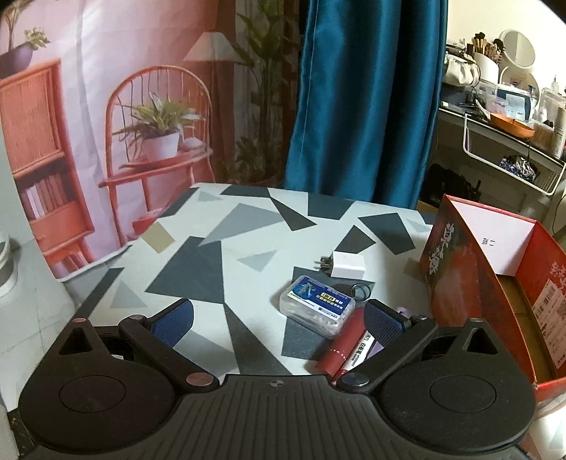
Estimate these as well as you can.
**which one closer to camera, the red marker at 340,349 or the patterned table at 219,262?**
red marker

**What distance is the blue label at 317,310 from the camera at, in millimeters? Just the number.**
277

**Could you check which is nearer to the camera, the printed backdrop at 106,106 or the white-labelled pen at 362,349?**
white-labelled pen

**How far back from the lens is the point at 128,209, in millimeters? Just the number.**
807

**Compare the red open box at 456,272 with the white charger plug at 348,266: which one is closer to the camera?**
red open box

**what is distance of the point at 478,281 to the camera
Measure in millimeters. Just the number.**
205

